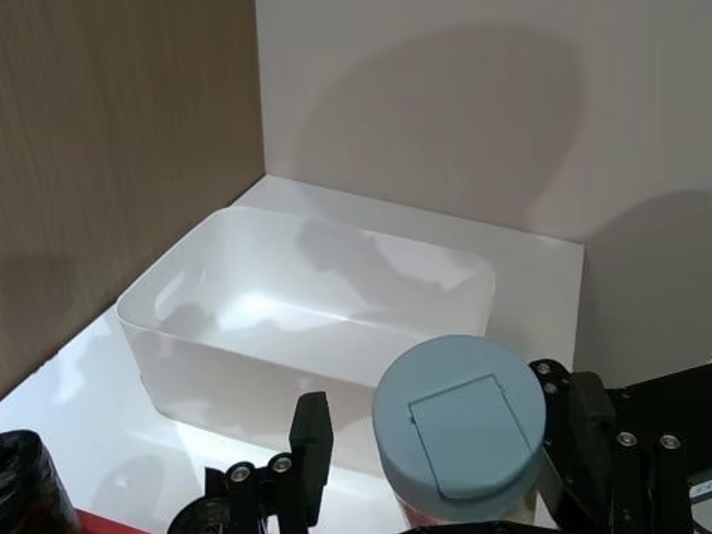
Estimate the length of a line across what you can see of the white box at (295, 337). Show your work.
Real size ≈ 22.0 cm
Endpoints: (268, 446), (324, 223)
Apparent size = √((324 - 268)² + (446 - 223)²) = 230 px
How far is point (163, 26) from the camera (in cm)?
62.8
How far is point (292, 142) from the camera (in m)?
0.880
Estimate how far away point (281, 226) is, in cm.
62.1
